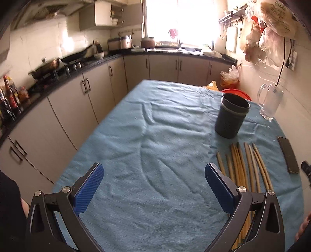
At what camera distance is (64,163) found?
780mm

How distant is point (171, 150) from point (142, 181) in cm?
9.5

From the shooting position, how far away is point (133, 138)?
0.292m

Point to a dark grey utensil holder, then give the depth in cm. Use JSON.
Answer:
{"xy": [232, 116], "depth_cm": 24.4}

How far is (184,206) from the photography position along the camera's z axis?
17.2 centimetres

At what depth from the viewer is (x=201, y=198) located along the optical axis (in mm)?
181

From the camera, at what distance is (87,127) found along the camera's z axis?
3.428 feet

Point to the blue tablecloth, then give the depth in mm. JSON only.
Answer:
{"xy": [155, 136], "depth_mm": 299}

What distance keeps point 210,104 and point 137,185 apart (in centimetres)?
38.6

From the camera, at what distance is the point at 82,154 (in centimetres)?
24.7

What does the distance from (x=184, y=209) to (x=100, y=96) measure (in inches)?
49.86

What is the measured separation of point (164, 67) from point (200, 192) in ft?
4.823

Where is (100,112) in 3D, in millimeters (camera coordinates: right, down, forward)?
(-595, -184, 1218)

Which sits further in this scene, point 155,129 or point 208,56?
point 208,56

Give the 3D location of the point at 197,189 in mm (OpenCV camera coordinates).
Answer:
(82, 115, 195)

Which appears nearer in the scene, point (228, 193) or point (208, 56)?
point (228, 193)

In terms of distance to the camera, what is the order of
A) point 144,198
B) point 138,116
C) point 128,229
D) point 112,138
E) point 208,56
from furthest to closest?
point 208,56 > point 138,116 > point 112,138 > point 144,198 > point 128,229

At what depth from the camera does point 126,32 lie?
1524 mm

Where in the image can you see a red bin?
(236, 93)

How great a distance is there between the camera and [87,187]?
75mm
